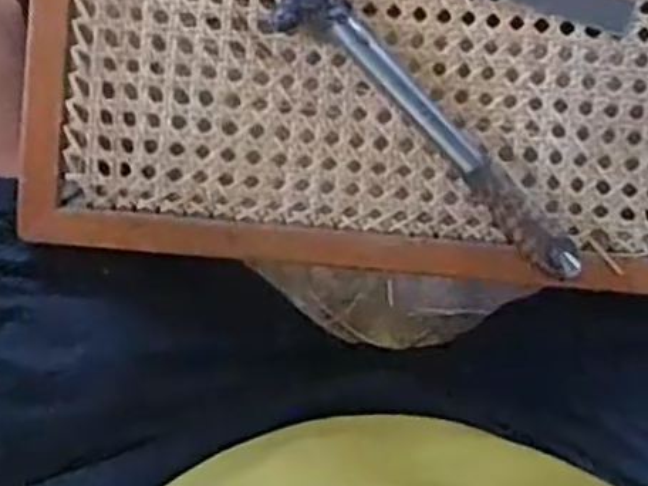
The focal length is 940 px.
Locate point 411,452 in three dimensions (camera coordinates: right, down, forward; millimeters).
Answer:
(41, 98, 445)

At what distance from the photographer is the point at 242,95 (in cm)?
55.4

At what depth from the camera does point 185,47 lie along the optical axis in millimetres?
549

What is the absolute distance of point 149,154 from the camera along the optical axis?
1.833ft

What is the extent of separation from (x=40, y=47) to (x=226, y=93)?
0.112 meters

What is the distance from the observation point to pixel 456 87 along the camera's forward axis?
21.75 inches

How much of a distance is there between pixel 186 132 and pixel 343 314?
52.2 cm

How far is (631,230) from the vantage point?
0.560 m

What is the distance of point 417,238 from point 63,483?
26.7 cm

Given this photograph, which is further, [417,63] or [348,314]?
[348,314]

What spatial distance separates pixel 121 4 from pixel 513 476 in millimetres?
340

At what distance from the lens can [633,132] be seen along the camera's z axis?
553 millimetres

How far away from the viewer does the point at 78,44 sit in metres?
0.547

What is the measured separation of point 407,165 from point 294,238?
83 mm

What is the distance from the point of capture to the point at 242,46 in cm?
54.9

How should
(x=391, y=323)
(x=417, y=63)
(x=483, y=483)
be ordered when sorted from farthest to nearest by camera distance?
(x=391, y=323) > (x=417, y=63) > (x=483, y=483)

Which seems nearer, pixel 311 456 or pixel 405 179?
pixel 311 456

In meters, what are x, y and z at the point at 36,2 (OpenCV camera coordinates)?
(-0.168, -0.140, 0.542)

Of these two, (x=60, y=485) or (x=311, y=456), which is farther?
(x=60, y=485)

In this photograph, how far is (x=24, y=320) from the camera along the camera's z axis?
1.948 ft

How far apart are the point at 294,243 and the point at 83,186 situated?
13.2cm

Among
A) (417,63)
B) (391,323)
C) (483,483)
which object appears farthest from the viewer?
(391,323)

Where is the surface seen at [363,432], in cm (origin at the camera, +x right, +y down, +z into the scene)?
(2.0, 9.4, 47.3)
